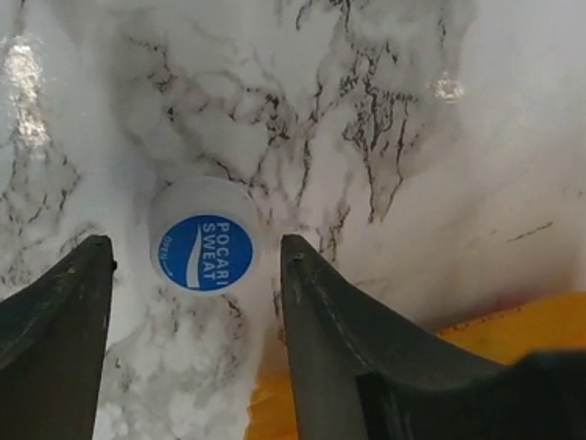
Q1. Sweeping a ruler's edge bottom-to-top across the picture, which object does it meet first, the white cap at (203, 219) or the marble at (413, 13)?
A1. the white cap

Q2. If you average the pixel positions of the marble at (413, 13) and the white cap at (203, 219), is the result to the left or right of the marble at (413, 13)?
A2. left

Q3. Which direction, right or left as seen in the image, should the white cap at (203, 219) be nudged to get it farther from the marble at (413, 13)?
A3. left

